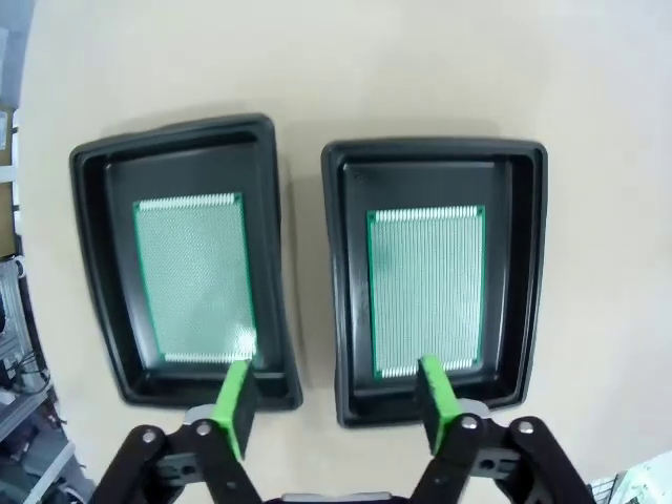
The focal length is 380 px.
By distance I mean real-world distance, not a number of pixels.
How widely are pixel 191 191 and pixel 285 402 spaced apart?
0.152 meters

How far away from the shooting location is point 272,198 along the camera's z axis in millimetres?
206

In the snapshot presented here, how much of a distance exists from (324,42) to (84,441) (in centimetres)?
41.3

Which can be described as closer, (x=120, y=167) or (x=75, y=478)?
(x=120, y=167)

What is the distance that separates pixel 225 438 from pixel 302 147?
17.5cm

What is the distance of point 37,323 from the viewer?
257 mm

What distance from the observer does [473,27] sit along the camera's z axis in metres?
0.211

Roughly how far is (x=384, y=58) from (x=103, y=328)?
0.259 m

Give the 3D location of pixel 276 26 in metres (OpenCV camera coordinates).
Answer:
(-0.038, -0.148, 0.210)

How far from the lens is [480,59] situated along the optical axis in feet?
0.709

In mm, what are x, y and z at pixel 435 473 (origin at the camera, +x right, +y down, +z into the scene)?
(27, 59, 90)

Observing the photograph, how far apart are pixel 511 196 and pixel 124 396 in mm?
310

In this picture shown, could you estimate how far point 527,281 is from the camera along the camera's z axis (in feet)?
0.737

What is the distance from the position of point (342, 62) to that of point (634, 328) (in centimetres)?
33.3

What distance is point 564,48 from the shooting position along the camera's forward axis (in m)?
0.212

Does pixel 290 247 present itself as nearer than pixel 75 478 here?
Yes

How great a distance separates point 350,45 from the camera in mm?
214

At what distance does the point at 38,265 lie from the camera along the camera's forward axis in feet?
0.801

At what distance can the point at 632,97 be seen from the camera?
21.9 centimetres

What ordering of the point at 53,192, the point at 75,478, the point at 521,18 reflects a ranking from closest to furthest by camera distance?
the point at 521,18 < the point at 53,192 < the point at 75,478

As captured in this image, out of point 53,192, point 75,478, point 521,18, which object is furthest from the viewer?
point 75,478

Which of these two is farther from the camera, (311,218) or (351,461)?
(351,461)

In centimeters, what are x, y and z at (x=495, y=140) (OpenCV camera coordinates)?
(9.3, -6.8, 20.1)
